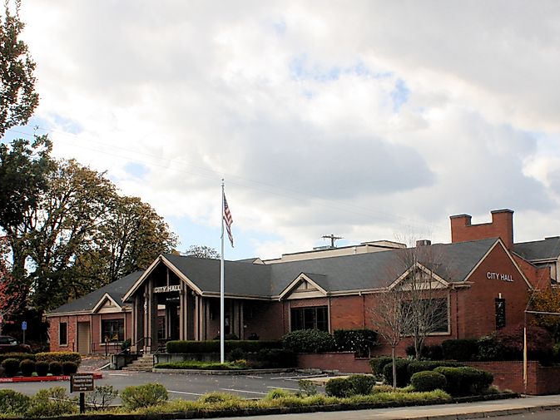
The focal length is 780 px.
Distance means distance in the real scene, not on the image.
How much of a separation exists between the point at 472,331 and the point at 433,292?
105 inches

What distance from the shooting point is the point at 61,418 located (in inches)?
682

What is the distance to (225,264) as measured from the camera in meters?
48.1

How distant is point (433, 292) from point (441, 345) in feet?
10.7

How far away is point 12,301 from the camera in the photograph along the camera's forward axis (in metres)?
61.8

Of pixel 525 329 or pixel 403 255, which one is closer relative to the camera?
pixel 525 329

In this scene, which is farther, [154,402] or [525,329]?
[525,329]

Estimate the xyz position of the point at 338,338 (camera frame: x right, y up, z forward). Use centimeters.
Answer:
(305, -675, 4096)

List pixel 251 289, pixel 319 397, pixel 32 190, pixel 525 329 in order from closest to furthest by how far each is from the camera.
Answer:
pixel 32 190, pixel 319 397, pixel 525 329, pixel 251 289

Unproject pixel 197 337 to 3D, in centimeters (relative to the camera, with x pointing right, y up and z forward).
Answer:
(-455, -703, 4350)

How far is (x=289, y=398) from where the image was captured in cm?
2178

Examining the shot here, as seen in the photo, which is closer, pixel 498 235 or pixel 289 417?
pixel 289 417

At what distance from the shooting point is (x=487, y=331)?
39073mm

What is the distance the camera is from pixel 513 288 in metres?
42.0

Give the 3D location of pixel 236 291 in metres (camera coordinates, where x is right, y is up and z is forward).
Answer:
(-2.48, -4.67, 45.07)

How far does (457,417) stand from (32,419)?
11.1 meters

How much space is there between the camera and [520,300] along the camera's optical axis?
139 ft

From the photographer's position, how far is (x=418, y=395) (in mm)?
24798

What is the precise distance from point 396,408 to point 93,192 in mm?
47226

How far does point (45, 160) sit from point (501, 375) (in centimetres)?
2248

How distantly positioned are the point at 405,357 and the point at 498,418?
1564cm

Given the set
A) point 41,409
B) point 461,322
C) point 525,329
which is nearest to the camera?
point 41,409

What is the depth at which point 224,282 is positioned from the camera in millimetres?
44243
